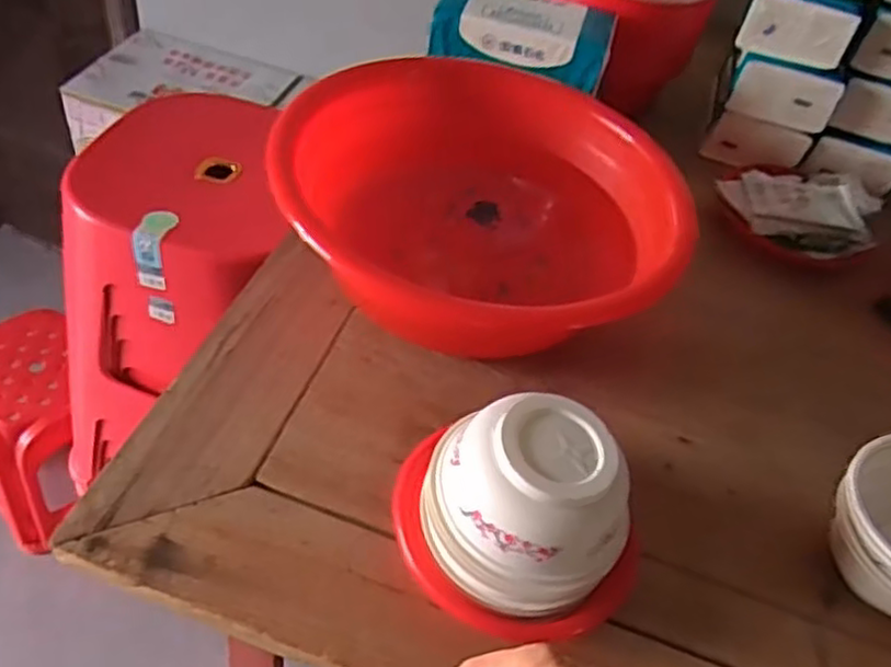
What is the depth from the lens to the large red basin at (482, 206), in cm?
58.5
